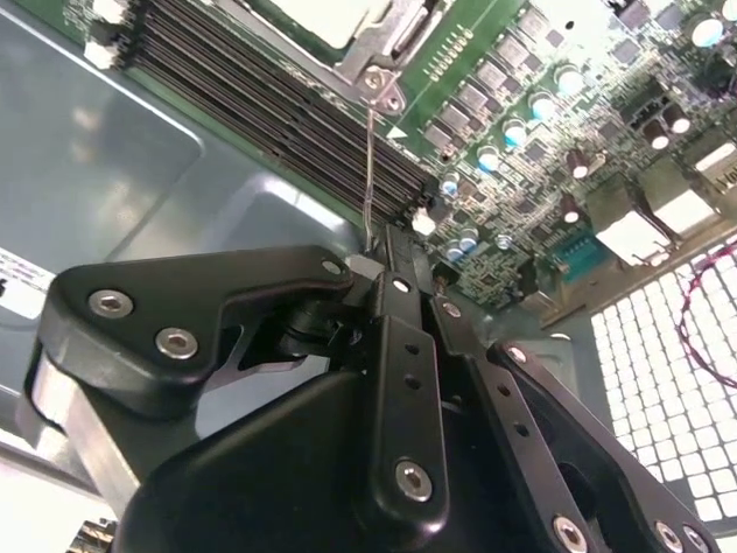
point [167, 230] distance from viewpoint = 17.6 centimeters
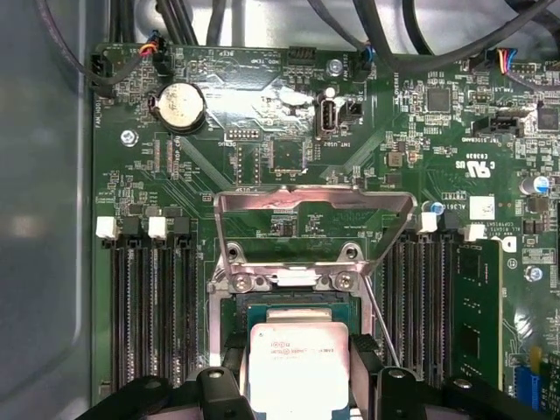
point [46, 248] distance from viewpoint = 12.7 centimeters
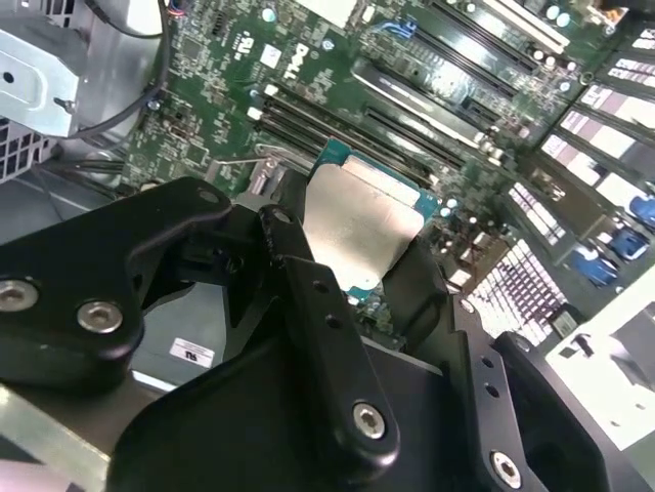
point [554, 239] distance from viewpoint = 25.6 centimeters
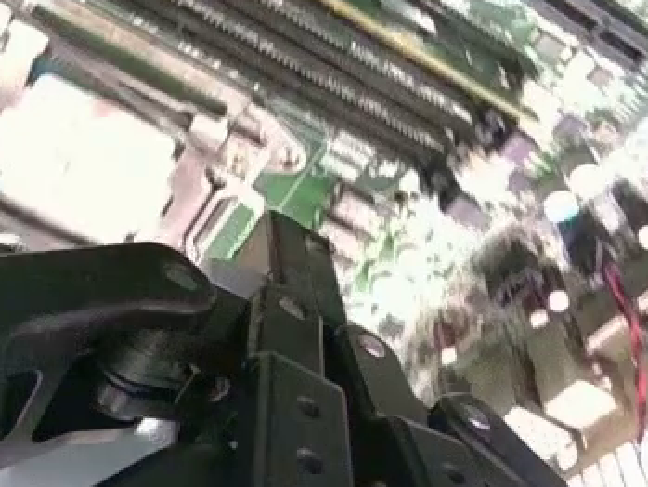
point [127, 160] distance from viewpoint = 19.4 centimeters
